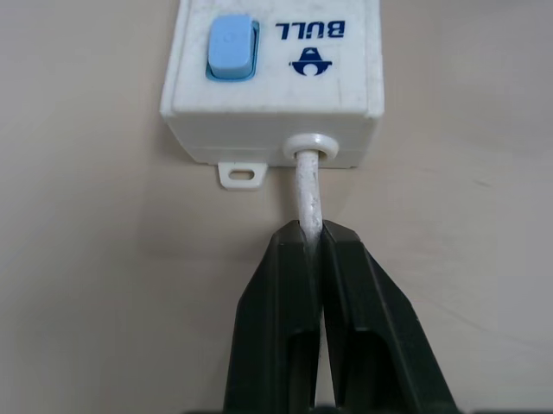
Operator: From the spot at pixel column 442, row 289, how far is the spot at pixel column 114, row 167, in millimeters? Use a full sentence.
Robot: distance from the spot at pixel column 442, row 289 to the spot at pixel column 114, row 167 is roughly 123 mm
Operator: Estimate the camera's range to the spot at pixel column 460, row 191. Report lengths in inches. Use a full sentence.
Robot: Relative to the camera, the spot at pixel column 460, row 191 sits at a depth of 4.6 in.
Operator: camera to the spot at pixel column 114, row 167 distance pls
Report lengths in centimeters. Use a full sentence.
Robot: The spot at pixel column 114, row 167 has a depth from the camera of 12.8 cm.
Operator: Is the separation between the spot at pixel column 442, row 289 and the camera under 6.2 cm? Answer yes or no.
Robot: no
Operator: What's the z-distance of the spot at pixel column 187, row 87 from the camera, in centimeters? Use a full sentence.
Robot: From where the picture was taken, the spot at pixel column 187, row 87 is about 9.2 cm away.
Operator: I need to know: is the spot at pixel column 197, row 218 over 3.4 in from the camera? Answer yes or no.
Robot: yes
